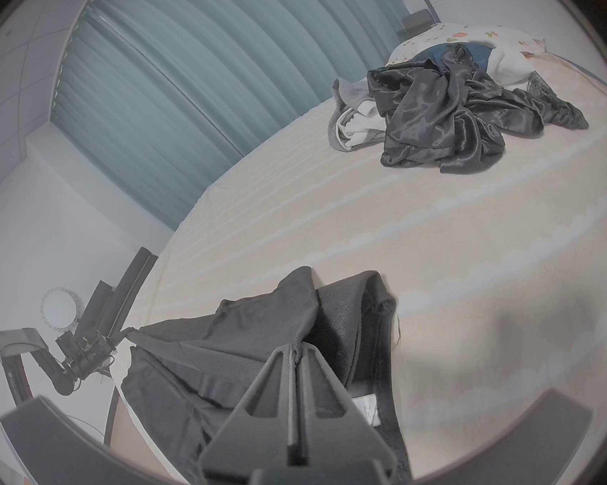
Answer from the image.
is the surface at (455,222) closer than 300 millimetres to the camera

Yes.

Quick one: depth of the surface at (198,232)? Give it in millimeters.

642

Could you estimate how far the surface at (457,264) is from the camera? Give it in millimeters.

117

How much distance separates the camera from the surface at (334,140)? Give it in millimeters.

332

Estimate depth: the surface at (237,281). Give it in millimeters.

270

